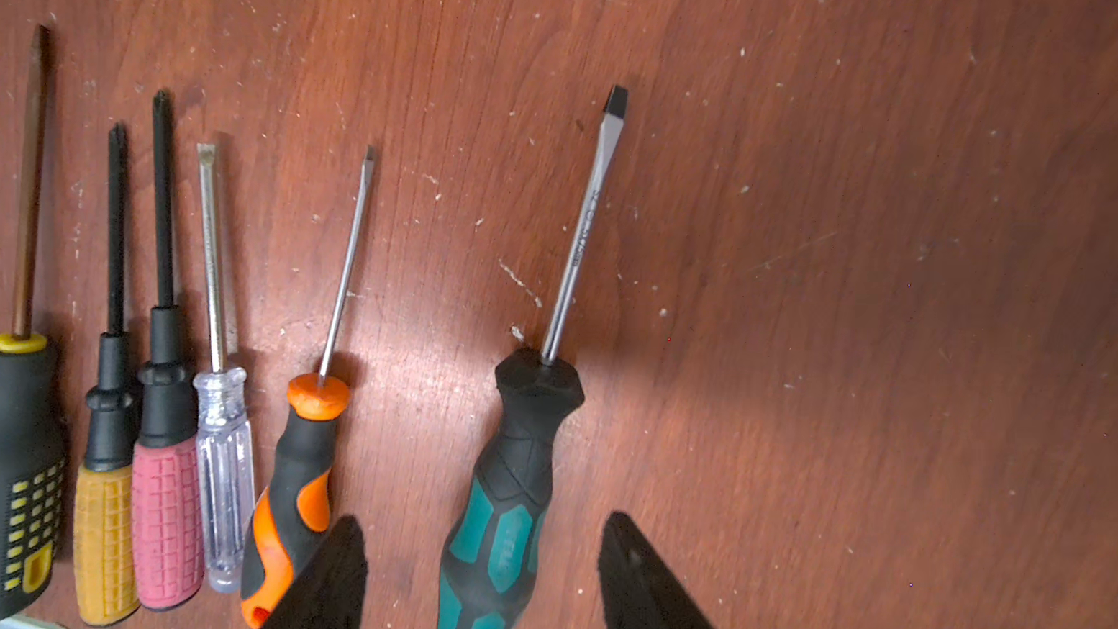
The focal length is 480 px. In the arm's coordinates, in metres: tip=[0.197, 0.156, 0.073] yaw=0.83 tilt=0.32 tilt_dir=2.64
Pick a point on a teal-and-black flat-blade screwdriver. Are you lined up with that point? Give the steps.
Teal-and-black flat-blade screwdriver: pixel (514, 494)
Going straight down, the gripper lands at: (509, 430)
Error right in the image ~ 0.001 m
Error up in the image ~ -0.018 m
Image right, in the arm's axes = (cos(yaw), sin(yaw)) = (cos(0.83), sin(0.83)) = (0.675, 0.738)
Image up, in the arm's axes = (-sin(yaw), cos(yaw)) = (-0.738, 0.675)
Move = error right * image right + error up * image up = 0.001 * (0.675, 0.738) + (-0.018) * (-0.738, 0.675) = (0.014, -0.011) m
Target = tip + move = (0.197, 0.156) + (0.014, -0.011) = (0.211, 0.145) m
Distance to move = sqrt(0.014**2 + (-0.011)**2) = 0.018 m
Lined up (within 0.02 m)? 0.018 < 0.02, so yes
